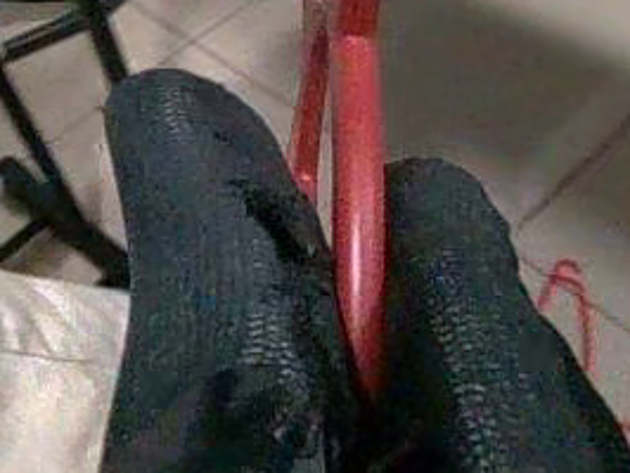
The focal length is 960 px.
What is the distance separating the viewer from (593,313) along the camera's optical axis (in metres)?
0.98

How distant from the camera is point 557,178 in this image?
3.590 feet

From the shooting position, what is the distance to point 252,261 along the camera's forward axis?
0.07 m

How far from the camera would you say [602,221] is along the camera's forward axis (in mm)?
1042

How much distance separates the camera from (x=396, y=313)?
0.236ft

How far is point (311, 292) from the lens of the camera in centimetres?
6.9

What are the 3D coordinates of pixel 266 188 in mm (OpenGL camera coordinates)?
(-4, 4, -75)

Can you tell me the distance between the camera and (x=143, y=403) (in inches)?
2.45

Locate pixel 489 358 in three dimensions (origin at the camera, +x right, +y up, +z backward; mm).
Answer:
(11, -8, -65)

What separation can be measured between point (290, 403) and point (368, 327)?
15mm

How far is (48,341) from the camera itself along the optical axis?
40.6 centimetres

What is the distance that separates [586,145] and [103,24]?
56.4 centimetres

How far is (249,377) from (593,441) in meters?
0.02

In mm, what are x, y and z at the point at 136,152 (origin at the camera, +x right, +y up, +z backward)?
(-15, 7, -81)

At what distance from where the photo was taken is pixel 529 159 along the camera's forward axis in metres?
1.12
